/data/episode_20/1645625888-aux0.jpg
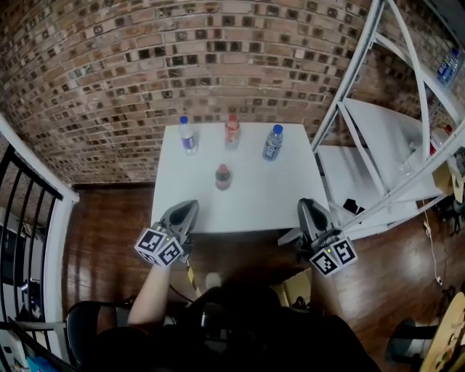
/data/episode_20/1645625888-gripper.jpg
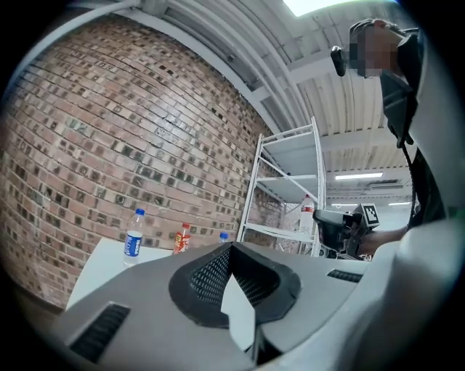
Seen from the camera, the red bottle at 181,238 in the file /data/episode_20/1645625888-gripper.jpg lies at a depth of 42 cm.
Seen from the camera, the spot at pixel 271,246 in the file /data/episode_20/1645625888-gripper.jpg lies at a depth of 142 cm.
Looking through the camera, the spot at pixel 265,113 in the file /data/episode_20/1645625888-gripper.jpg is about 146 cm away.
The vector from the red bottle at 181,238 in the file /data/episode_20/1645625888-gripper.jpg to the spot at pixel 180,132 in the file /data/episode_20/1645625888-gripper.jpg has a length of 63 cm.
